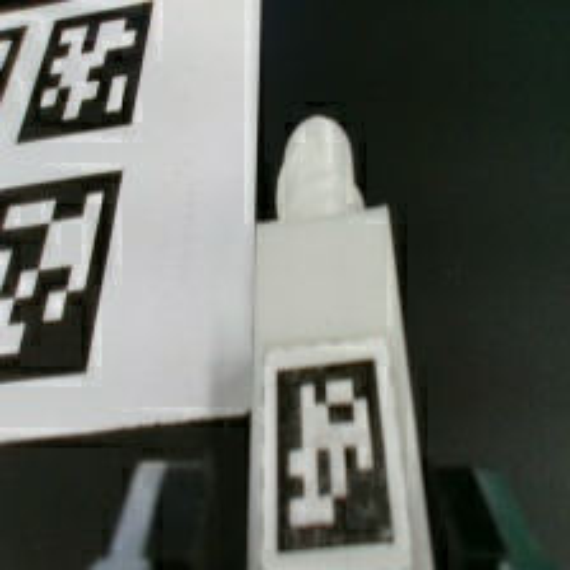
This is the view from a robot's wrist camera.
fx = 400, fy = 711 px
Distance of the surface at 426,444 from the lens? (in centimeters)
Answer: 10.3 cm
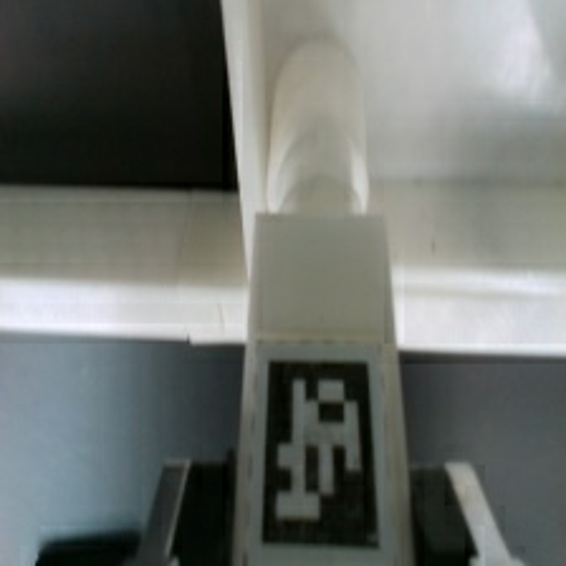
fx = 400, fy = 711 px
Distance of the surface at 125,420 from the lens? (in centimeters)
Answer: 28.3 cm
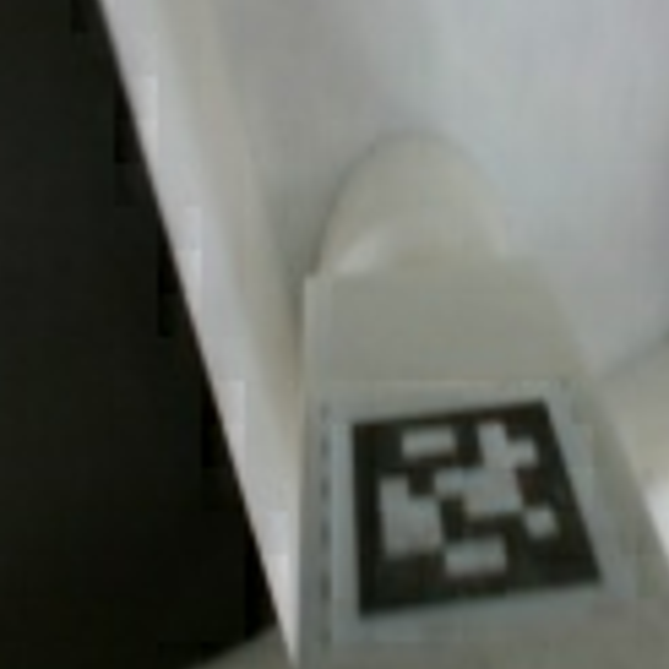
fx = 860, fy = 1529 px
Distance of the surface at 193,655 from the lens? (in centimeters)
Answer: 16.3 cm
